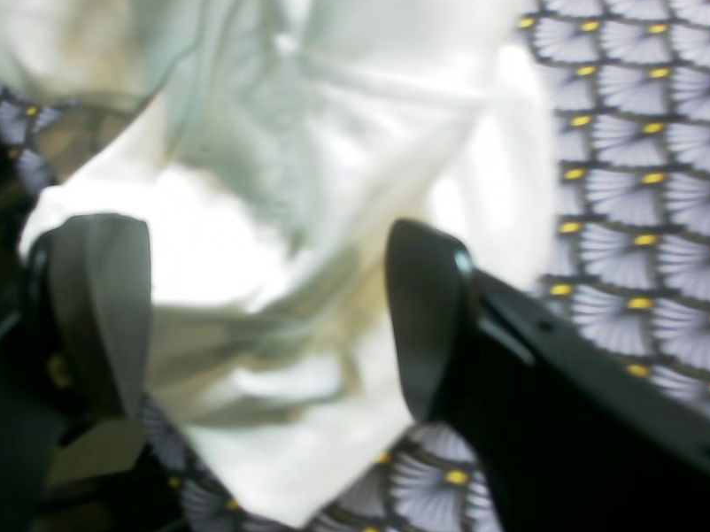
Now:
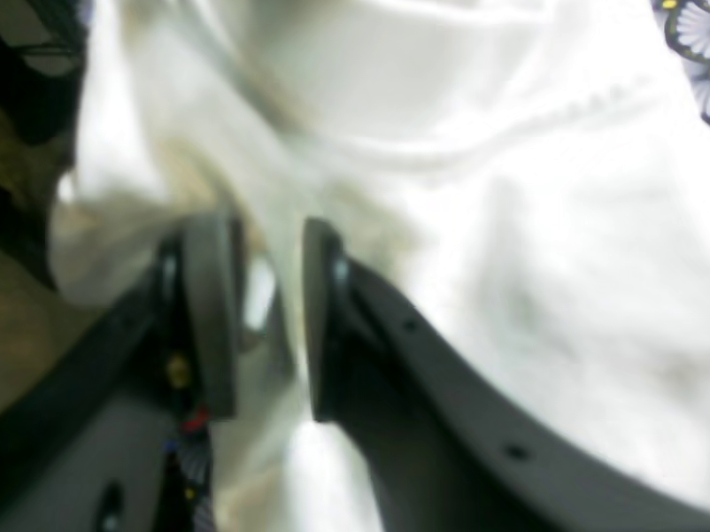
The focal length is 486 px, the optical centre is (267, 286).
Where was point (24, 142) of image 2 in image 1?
out of view
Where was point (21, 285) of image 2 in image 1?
out of view
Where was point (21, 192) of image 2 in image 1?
out of view
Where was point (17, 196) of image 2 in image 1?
out of view
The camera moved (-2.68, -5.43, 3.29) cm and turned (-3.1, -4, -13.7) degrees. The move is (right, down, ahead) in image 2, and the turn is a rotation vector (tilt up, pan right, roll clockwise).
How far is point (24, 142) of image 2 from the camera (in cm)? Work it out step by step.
In image 1: out of view, so can't triangulate
Depth by eye ≈ 112.6 cm
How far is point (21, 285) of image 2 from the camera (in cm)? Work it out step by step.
In image 1: out of view, so can't triangulate
Depth by eye ≈ 106.2 cm
